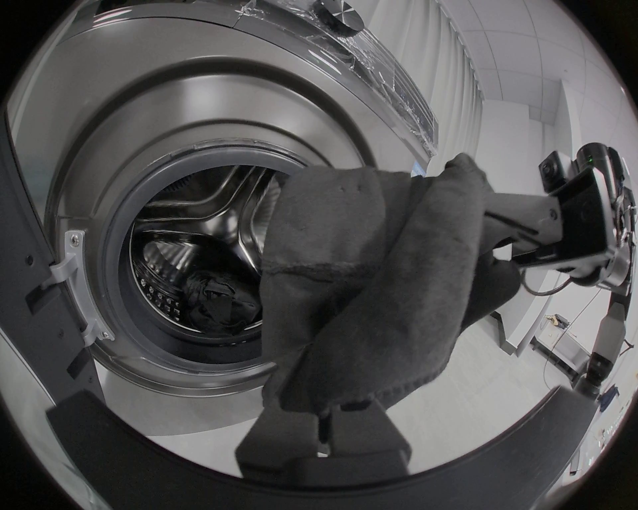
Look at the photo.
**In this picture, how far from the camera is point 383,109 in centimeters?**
17.3 cm.

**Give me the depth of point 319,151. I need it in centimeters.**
17.2 cm.

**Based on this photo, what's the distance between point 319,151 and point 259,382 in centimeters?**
40.7 cm.

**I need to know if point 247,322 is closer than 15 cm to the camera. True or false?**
False.

